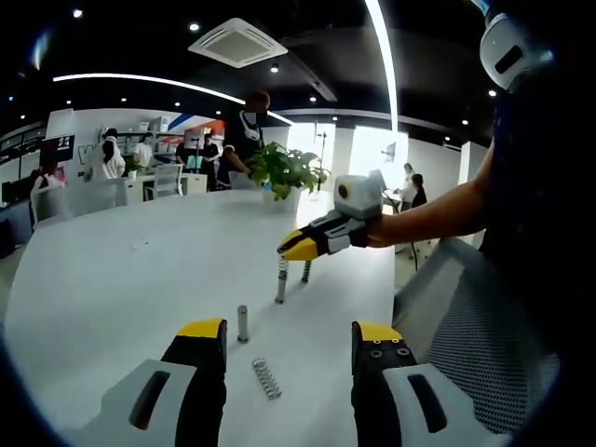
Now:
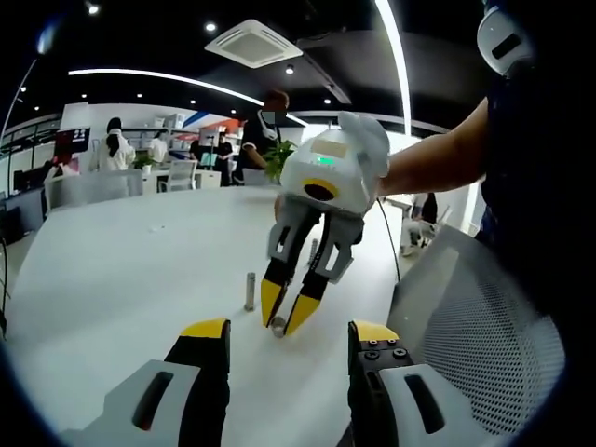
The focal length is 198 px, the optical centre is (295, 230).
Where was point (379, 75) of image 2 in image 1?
[366, 72]
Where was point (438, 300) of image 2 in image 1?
[442, 314]
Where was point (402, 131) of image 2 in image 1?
[389, 127]
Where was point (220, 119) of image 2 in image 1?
[205, 121]
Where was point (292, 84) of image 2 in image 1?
[277, 83]
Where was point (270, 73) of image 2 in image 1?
[255, 72]
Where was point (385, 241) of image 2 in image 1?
hidden
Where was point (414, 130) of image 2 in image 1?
[401, 126]
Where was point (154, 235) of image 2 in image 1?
[139, 252]
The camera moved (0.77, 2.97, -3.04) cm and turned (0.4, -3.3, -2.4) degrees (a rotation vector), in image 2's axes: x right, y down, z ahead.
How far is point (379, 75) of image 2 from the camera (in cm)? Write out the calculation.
Same point in image 1: (366, 72)
Lens distortion: too large to triangulate
Estimated depth ≈ 263.4 cm
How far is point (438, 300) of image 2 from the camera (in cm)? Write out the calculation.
Same point in image 1: (442, 314)
Lens distortion: too large to triangulate
Estimated depth ≈ 23.1 cm
